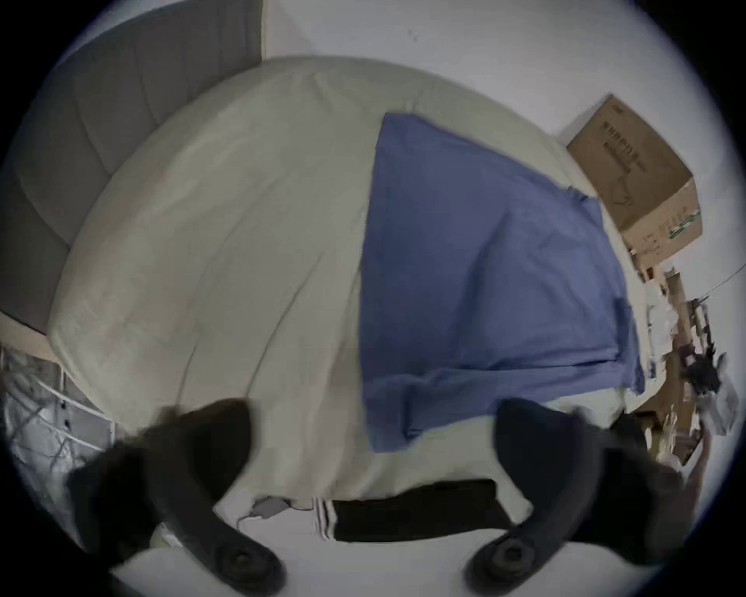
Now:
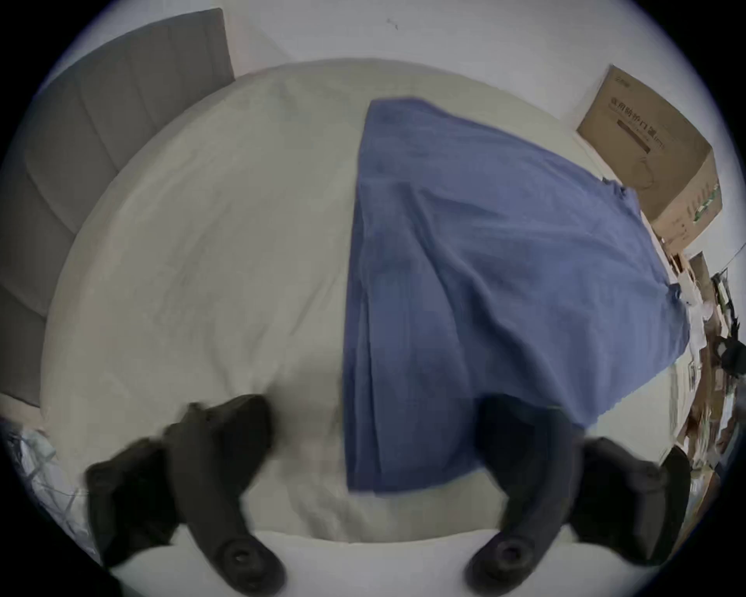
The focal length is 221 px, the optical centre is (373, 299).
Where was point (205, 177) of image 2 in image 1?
[273, 143]
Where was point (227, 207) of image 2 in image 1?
[297, 164]
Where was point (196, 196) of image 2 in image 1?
[270, 153]
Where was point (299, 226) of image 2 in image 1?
[344, 180]
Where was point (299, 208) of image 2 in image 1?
[343, 171]
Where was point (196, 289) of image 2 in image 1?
[280, 201]
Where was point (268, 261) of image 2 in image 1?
[327, 193]
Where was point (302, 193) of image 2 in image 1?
[344, 164]
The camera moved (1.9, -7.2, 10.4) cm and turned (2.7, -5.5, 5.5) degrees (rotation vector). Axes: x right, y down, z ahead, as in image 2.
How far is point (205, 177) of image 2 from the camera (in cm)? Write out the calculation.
Match in image 1: (273, 143)
Lens distortion: too large to triangulate
Depth by eye ≈ 13.2 cm
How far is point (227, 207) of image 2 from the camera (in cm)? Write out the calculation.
Match in image 1: (297, 164)
Lens distortion: too large to triangulate
Depth by eye ≈ 11.7 cm
